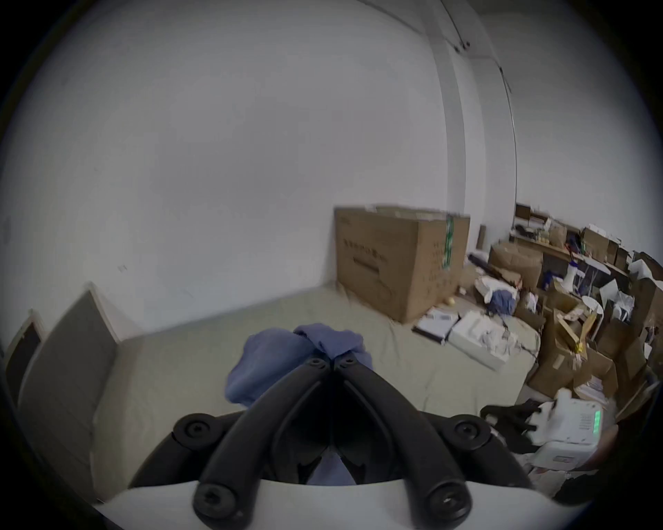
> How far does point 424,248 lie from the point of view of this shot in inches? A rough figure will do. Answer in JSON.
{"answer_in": 30}
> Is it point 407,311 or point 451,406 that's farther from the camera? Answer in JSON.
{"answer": "point 407,311"}
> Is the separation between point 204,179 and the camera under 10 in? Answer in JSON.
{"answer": false}
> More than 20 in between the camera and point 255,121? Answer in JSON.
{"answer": true}
